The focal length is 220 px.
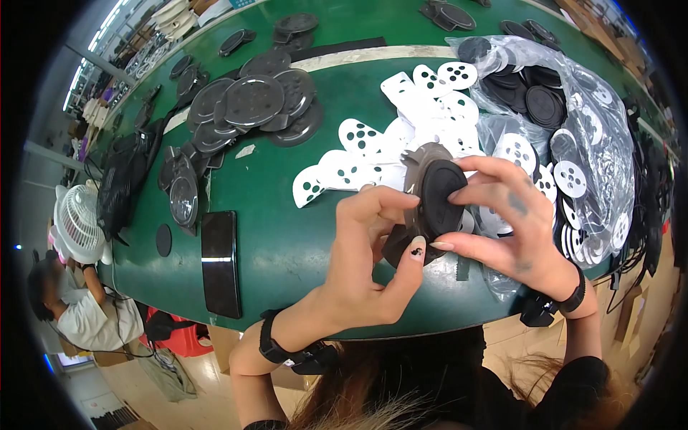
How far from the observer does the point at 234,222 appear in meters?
0.270

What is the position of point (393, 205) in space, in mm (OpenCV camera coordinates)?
(22, -6, 117)

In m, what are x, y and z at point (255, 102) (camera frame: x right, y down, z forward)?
(-0.133, -0.155, 0.246)

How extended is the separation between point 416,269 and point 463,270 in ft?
0.451

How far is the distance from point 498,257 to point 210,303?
0.363 m

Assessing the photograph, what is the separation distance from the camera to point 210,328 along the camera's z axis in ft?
2.250

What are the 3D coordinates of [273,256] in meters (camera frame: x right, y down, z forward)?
(-0.104, 0.050, 0.267)

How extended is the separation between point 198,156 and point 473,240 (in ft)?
1.238

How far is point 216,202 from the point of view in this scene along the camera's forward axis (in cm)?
29.2

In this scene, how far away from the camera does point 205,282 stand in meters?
0.269

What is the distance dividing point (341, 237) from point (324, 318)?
84 millimetres

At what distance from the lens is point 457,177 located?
164 millimetres

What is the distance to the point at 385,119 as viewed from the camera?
10.73 inches

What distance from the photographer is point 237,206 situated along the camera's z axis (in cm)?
28.4

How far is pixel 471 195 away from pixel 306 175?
7.77 inches

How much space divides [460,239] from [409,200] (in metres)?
0.058

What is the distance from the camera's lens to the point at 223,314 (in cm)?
25.6

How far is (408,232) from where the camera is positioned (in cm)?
14.2
